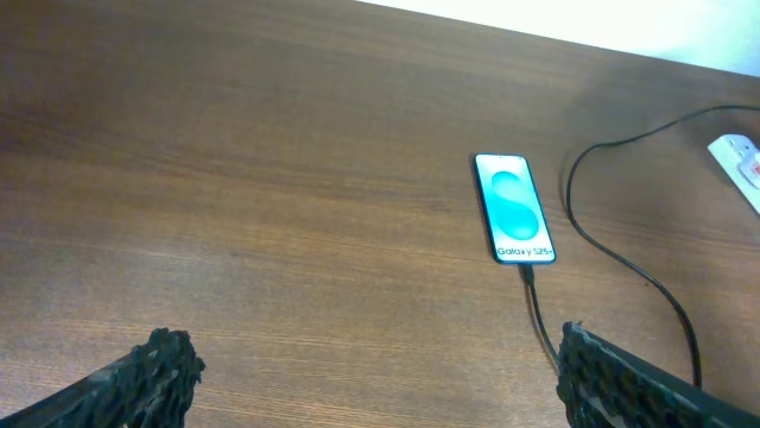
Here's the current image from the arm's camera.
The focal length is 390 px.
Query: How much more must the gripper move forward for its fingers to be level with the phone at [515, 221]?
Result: 34.8 cm.
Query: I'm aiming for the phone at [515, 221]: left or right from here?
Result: Hmm, right.
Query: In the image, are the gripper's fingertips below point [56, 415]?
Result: No.
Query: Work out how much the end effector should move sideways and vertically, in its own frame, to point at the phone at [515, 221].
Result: Move 16.5 cm right and 14.3 cm down.
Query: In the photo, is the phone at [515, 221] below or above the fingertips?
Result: The phone at [515, 221] appears above the fingertips in the photo.
